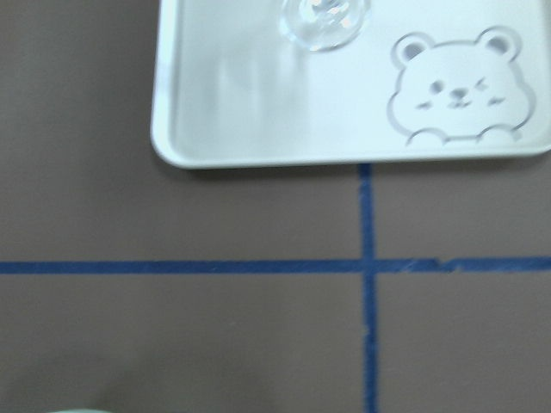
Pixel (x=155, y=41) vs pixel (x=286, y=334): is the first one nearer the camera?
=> no
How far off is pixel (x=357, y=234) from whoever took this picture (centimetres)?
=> The camera's distance to pixel (x=357, y=234) comes out to 29.1 cm.
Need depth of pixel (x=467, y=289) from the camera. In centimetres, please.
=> The camera sees pixel (x=467, y=289) at a depth of 27.5 cm.
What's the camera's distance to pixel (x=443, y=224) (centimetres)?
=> Relative to the camera, pixel (x=443, y=224) sits at a depth of 28.5 cm.
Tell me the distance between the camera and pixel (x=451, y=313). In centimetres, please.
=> By my estimate, pixel (x=451, y=313) is 27.4 cm from the camera.
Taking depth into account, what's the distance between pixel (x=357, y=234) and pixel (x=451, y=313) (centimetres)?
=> The Euclidean distance from pixel (x=357, y=234) to pixel (x=451, y=313) measures 8.3 cm.
